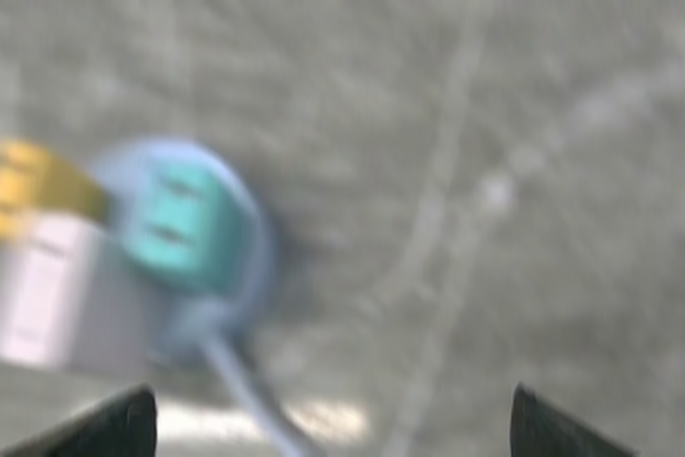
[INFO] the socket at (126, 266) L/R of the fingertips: Left.
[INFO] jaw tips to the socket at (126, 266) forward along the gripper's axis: 10.1 cm.
